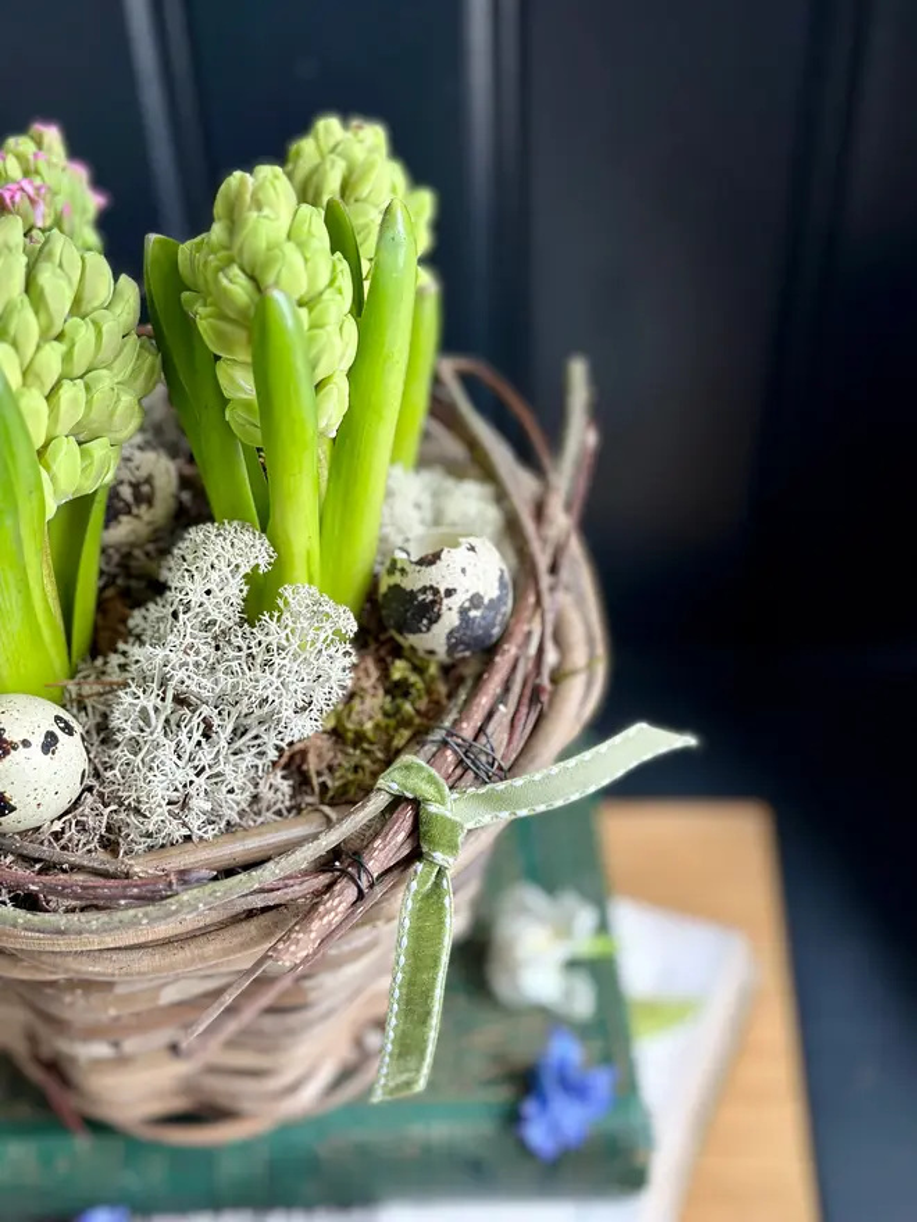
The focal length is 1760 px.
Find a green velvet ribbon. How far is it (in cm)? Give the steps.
Pixel: (438, 883)
Edge pixels: (371, 1097), (641, 722)
Apparent size = sqrt((641 - 371)**2 + (1097 - 722)**2) = 462 px
True size ~ 10.7 cm
Distance = focal length * true size / apparent size = 1760 * 10.7 / 462 = 40.8 cm
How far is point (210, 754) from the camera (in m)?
0.410
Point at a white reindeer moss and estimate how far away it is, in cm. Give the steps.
Pixel: (209, 695)
Edge pixels: (117, 844), (273, 550)
Apparent size = sqrt((273 - 117)**2 + (844 - 550)**2) = 333 px
True size ~ 7.8 cm
Distance = focal length * true size / apparent size = 1760 * 7.8 / 333 = 41.2 cm
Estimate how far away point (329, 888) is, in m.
0.395
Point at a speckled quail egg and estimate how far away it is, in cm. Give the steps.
Pixel: (446, 595)
Edge pixels: (379, 589), (511, 600)
Apparent size = sqrt((511 - 379)**2 + (600 - 589)**2) = 132 px
True size ~ 3.2 cm
Distance = focal length * true size / apparent size = 1760 * 3.2 / 132 = 42.7 cm
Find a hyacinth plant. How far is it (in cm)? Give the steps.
Pixel: (303, 352)
Edge pixels: (270, 610), (316, 122)
Apparent size = sqrt((316 - 270)**2 + (610 - 122)**2) = 490 px
True size ~ 11.2 cm
Distance = focal length * true size / apparent size = 1760 * 11.2 / 490 = 40.2 cm
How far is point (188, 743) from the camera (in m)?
0.409
